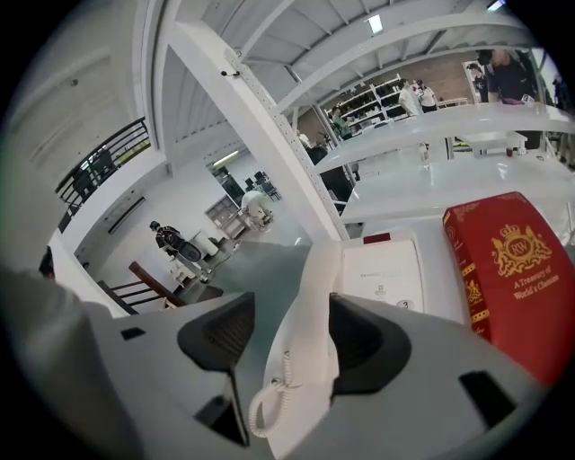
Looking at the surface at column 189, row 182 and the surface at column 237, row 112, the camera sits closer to the surface at column 237, row 112.
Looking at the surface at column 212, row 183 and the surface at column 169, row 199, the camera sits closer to the surface at column 169, row 199.
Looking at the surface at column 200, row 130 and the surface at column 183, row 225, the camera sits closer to the surface at column 200, row 130.
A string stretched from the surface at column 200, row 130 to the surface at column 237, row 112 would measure 2.9m.
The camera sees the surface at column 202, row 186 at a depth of 3.6m.
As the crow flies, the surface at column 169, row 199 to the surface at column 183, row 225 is 0.8m.
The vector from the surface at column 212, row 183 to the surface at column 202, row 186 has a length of 0.3m.
